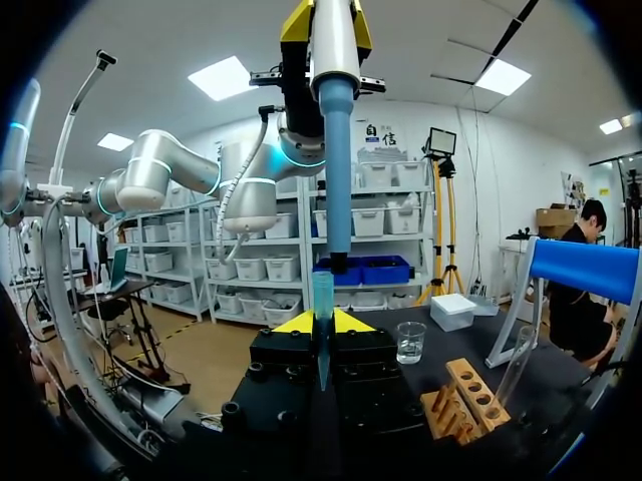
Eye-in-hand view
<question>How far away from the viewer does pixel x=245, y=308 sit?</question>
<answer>2.00 meters.</answer>
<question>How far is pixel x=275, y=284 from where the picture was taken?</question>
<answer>1.93 meters.</answer>
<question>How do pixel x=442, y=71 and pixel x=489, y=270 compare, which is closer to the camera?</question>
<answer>Pixel x=442, y=71.</answer>
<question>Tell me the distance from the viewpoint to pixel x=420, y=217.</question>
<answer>2.11 meters.</answer>
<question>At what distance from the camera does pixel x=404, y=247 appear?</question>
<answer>2.27 meters.</answer>
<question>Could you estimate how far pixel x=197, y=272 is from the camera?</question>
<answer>2.34 meters.</answer>
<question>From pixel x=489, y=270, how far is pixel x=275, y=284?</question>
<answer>2.61 meters.</answer>
